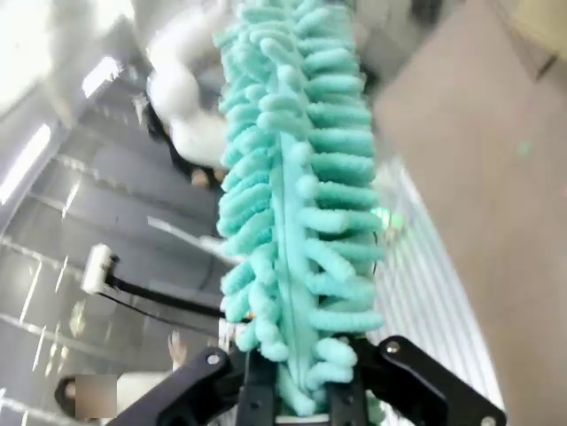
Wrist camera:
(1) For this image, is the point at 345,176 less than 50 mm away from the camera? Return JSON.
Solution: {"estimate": false}
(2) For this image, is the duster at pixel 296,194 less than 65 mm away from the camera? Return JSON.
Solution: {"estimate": false}
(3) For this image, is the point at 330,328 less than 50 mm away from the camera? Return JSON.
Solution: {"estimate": false}
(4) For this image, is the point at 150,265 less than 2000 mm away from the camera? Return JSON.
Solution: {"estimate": false}
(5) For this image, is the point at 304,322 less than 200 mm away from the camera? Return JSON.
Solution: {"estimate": true}
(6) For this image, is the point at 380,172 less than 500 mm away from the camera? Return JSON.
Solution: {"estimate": false}
